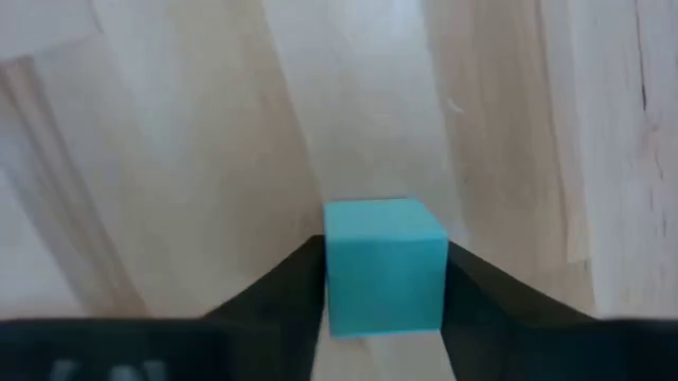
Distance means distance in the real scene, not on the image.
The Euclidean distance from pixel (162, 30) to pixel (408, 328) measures 10.4 cm.
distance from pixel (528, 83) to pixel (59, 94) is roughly 13.6 cm
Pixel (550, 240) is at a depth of 12.0 cm.
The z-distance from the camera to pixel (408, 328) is 9.1 cm.
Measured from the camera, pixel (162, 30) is 9.3 cm away.
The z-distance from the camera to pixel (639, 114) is 11.1 cm.
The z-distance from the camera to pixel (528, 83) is 10.5 cm.
